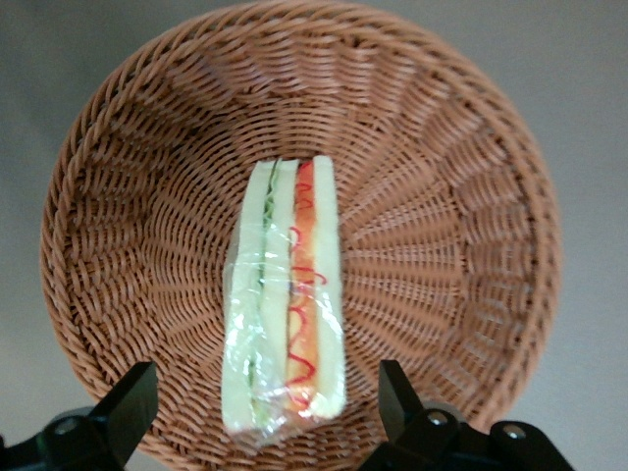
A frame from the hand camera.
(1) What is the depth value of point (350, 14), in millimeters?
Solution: 193 mm.
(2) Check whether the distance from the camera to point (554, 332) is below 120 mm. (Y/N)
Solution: N.
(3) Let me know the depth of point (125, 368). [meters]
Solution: 0.237 m.
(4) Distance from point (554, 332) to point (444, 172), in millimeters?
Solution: 138 mm.
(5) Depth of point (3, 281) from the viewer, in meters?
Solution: 0.285 m.
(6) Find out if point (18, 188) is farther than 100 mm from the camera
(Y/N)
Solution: Y.
